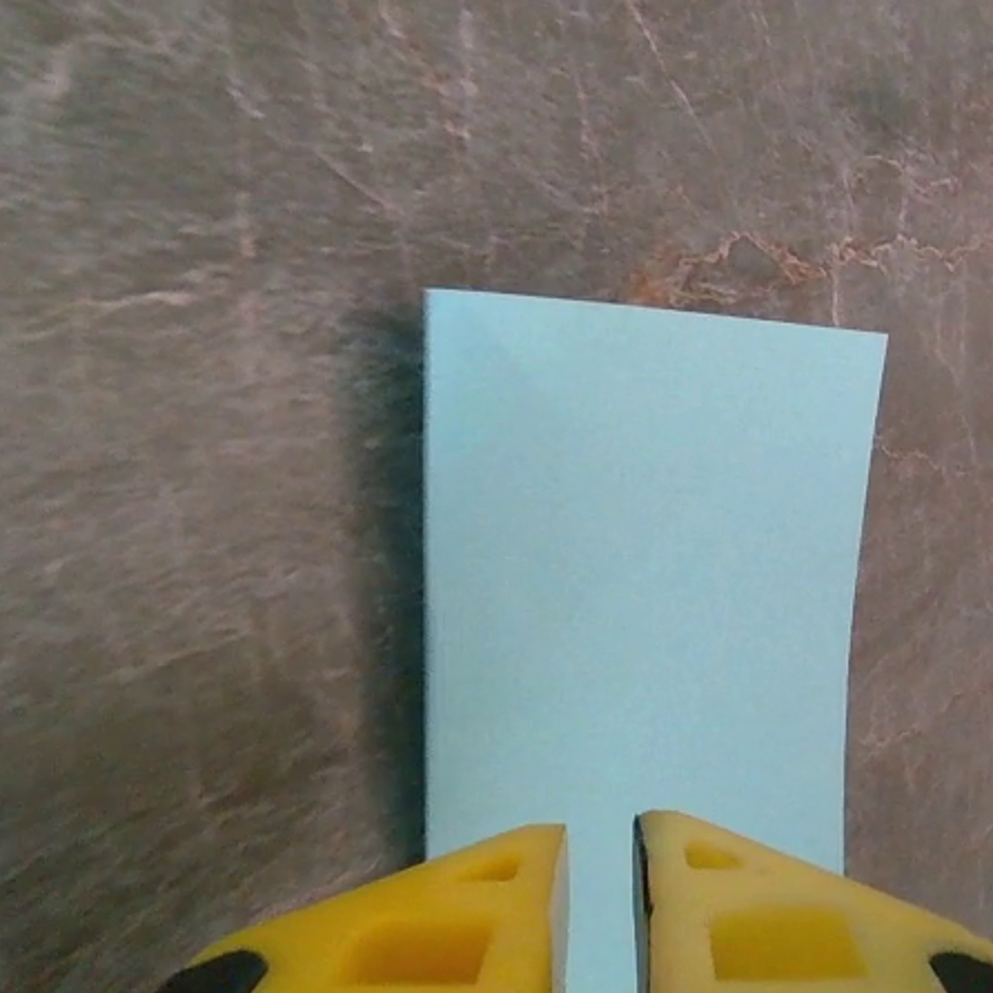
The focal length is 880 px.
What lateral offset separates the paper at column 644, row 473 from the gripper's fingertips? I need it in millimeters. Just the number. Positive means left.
-6
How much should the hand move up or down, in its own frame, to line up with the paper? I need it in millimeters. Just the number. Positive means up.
+25
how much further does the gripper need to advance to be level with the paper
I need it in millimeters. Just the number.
50
